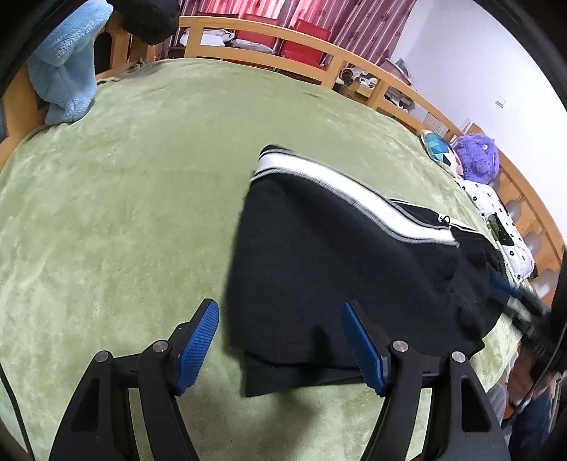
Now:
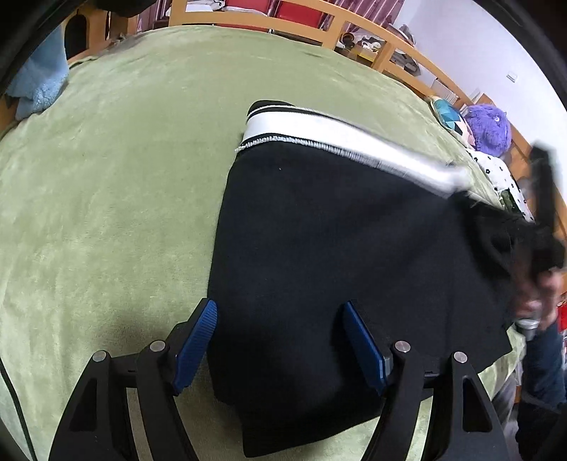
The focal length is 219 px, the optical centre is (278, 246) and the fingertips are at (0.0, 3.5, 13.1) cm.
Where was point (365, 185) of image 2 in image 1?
[356, 216]
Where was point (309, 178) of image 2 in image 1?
[311, 204]
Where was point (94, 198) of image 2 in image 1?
[137, 206]
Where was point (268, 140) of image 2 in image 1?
[276, 171]
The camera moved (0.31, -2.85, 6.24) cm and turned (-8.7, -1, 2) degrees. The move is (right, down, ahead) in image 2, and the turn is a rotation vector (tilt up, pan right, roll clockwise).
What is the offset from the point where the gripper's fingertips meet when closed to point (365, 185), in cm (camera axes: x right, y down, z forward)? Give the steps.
In image 1: (356, 216)
Lens distortion: too large to triangulate
Estimated depth ≈ 16.6 cm
Right of the camera ≈ 7.2 cm
Down from the camera ≈ -5.1 cm
Offset = (right, down, depth) - fingertips = (7.2, -5.1, 16.6) - (0.0, 3.5, 13.1) = (7.2, -8.6, 3.5) cm
Would closing now pinch that exact spot? no
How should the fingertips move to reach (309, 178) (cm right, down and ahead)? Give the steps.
In image 1: (311, 204)
Lens distortion: too large to triangulate
Estimated depth ≈ 15.5 cm
Right of the camera ≈ 2.2 cm
Down from the camera ≈ -5.0 cm
Offset = (right, down, depth) - fingertips = (2.2, -5.0, 15.5) - (0.0, 3.5, 13.1) = (2.2, -8.5, 2.4) cm
Would closing now pinch that exact spot? no
